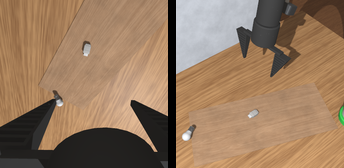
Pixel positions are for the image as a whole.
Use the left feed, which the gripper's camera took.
The camera's distance to the plug at x=86, y=49 comes out to 14.1 in.
The spot at x=36, y=66 lies at roughly 16.3 in from the camera.
Measured from the camera, the bulb at x=58, y=101 is 17.9 in away.
The spot at x=62, y=23 is at a depth of 13.3 in.
The z-distance from the camera to the spot at x=131, y=127 is 20.9 in.
The nearer to the camera, of the spot at x=25, y=62 and the spot at x=152, y=2, is the spot at x=152, y=2.
